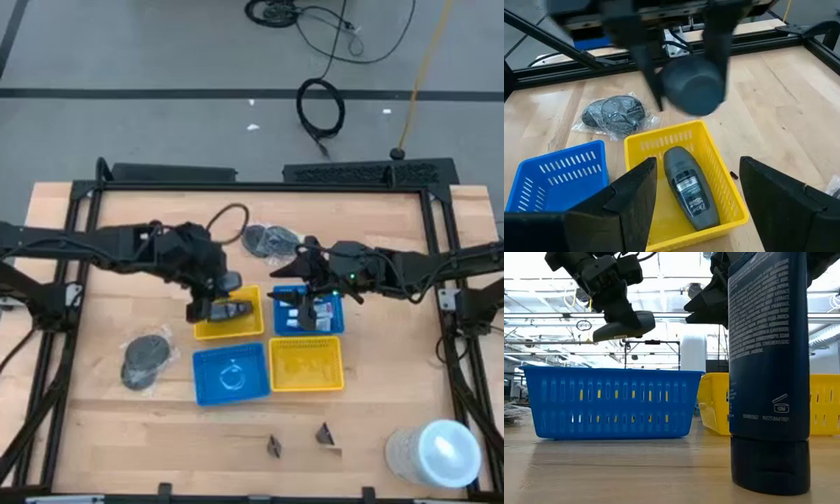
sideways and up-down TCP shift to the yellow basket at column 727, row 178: right 1.8 inches, then down 3.3 inches
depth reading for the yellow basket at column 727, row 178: 9.9 inches
